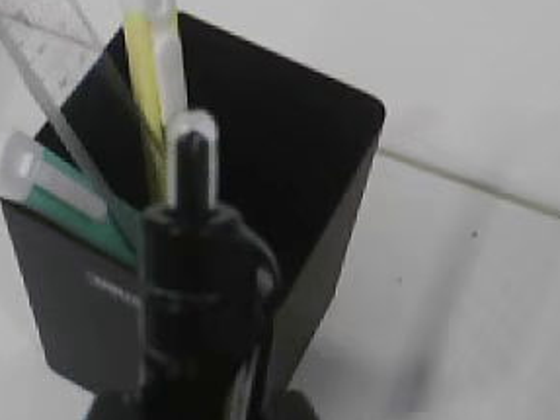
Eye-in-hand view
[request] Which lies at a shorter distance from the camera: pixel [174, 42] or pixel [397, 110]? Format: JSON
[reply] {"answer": "pixel [174, 42]"}
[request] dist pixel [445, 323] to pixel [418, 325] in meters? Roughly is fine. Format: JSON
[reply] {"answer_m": 0.01}
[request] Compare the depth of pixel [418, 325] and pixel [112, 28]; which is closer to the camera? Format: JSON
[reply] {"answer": "pixel [418, 325]"}
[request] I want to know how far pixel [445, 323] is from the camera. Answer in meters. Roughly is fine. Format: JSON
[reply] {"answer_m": 0.33}
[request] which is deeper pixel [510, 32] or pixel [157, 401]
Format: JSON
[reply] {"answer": "pixel [510, 32]"}
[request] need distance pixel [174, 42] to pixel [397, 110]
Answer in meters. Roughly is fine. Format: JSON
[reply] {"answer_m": 0.14}
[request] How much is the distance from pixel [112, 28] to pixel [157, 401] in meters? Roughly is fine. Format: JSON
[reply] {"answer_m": 0.30}
